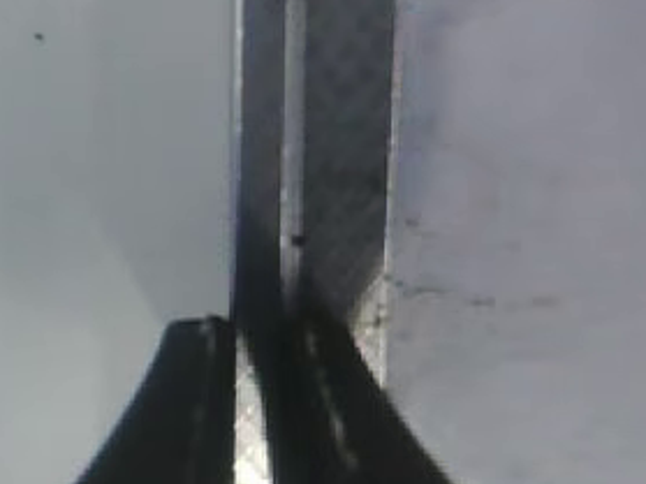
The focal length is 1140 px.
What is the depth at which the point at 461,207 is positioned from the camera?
0.122 m

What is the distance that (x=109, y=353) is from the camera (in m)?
0.130

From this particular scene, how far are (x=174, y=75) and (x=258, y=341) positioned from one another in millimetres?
28

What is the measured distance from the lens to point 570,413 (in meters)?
0.132

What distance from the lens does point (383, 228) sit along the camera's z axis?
0.115 m

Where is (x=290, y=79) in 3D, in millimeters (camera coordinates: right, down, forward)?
(-3, -16, 109)

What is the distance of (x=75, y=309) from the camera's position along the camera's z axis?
128mm

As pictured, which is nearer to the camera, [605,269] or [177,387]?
[177,387]

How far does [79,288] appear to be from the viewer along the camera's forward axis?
126 mm

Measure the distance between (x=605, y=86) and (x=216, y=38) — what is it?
0.040m

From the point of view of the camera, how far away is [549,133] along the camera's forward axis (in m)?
0.119

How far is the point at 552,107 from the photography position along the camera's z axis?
0.388 ft

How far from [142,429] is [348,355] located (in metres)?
0.024

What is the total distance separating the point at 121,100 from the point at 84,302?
0.97 inches

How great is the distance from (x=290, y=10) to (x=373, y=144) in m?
0.016

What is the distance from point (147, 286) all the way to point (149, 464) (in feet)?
0.124

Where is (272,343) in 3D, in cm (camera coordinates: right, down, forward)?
(-0.5, 1.0, 11.8)

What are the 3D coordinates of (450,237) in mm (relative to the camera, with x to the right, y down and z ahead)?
(14, -1, 124)

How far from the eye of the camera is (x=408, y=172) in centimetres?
11.7
